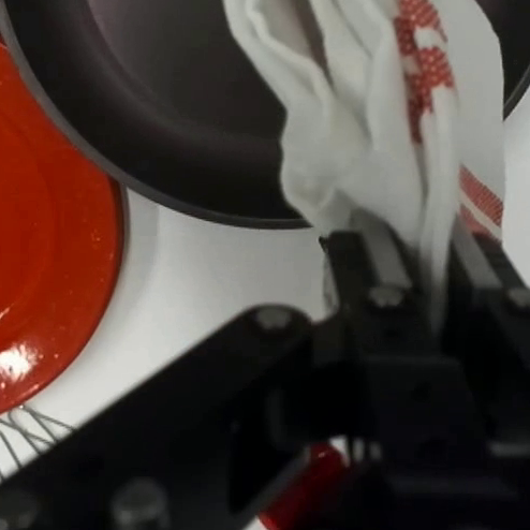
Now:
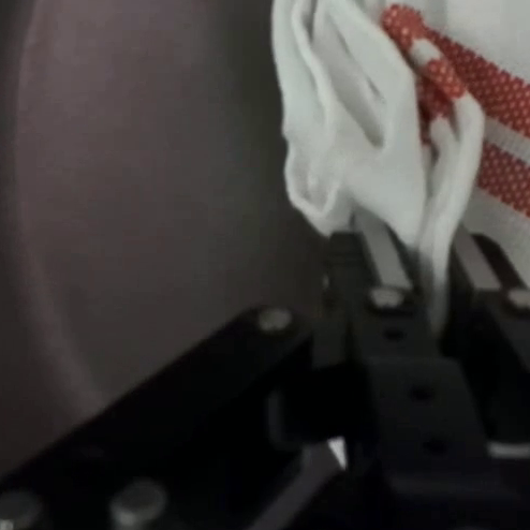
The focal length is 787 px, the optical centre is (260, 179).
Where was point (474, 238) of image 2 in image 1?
on the gripper
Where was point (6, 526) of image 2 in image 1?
on the gripper
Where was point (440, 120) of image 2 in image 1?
moved
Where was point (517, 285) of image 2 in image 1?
on the gripper
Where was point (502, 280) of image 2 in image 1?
on the gripper
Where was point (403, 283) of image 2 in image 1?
on the gripper
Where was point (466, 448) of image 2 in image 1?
on the gripper
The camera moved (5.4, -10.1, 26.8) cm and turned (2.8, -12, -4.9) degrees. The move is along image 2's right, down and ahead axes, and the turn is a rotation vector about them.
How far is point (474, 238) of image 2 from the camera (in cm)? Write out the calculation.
In image 1: it moves with the camera, so can't triangulate
Depth: about 15.7 cm
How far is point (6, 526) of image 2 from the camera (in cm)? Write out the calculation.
In image 1: it moves with the camera, so can't triangulate
Depth: about 8.0 cm
